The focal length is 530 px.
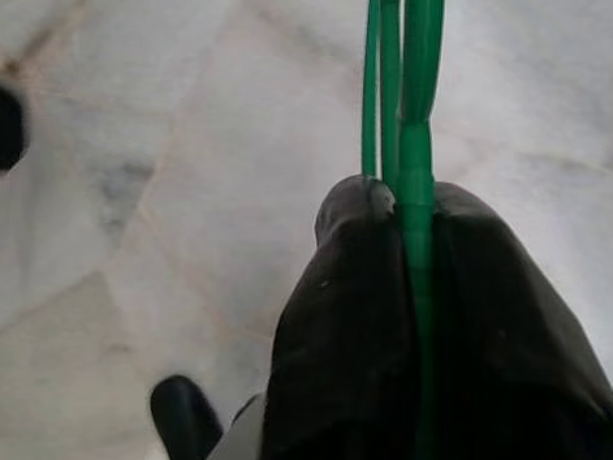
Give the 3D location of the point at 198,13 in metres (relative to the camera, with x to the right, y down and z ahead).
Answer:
(-0.142, -0.284, 0.682)

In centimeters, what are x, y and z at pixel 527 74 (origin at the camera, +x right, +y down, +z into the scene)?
(27.0, -18.9, 61.8)

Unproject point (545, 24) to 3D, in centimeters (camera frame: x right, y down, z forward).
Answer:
(29.5, -25.3, 61.9)

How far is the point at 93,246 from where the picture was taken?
67.6 centimetres

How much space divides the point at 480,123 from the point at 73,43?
1.845 ft

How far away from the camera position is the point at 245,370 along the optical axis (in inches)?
25.18

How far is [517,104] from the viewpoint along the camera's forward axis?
2.024ft

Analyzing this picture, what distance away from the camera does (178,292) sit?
65.7 cm

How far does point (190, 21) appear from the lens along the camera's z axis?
68.4 centimetres

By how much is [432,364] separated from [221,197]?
0.606 metres

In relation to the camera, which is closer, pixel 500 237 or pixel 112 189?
pixel 500 237

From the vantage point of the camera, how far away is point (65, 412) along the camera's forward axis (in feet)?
2.182

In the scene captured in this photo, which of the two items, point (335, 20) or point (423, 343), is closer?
point (423, 343)

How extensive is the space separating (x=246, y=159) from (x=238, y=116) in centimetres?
5.6

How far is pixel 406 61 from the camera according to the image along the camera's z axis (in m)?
0.075

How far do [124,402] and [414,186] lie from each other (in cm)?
66.2

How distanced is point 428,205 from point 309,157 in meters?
0.576

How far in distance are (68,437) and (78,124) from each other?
38.8 cm

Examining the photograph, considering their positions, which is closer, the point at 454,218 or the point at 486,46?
the point at 454,218

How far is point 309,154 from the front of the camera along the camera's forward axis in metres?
0.644

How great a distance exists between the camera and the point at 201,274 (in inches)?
25.77
